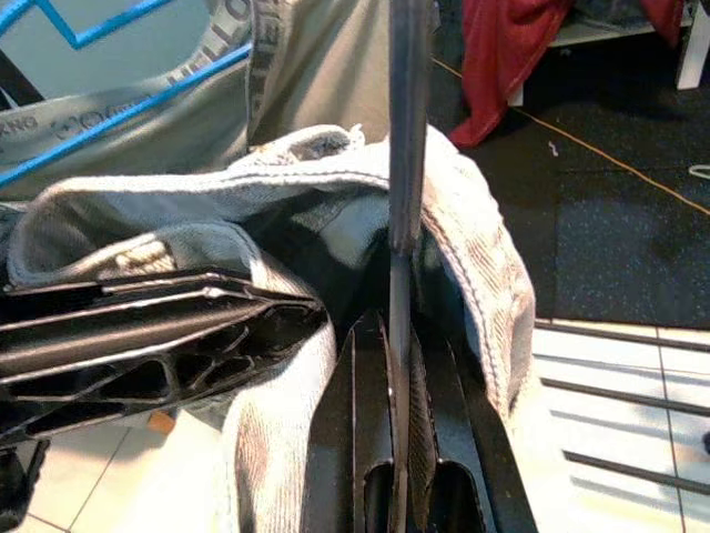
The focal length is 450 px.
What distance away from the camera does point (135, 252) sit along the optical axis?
0.408 feet

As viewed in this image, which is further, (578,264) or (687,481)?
(578,264)

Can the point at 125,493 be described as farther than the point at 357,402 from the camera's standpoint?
Yes

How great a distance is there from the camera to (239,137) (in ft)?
1.060

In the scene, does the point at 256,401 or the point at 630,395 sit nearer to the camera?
the point at 256,401

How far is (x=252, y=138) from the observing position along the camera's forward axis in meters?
0.309

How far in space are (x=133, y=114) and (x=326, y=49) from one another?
0.131m

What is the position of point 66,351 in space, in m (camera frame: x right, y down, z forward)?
(-0.055, 0.017, 0.085)

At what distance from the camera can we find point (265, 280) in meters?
0.111

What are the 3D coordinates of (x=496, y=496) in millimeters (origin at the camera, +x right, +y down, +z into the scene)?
(20, 33, 63)

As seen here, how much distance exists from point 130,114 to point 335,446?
0.287 metres

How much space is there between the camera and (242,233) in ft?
0.378

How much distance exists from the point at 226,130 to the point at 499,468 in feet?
0.994

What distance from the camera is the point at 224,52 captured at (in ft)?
0.979

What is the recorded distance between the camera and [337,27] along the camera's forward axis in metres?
0.292

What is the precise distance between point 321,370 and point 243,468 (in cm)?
2.7

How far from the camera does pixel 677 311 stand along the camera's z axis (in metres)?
0.872

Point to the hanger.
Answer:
(405, 133)
